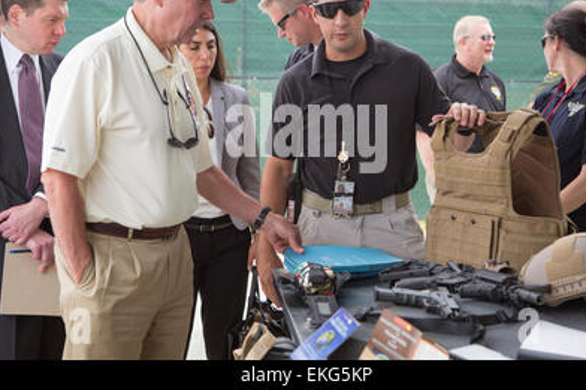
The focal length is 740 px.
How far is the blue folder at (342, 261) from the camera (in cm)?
245.1
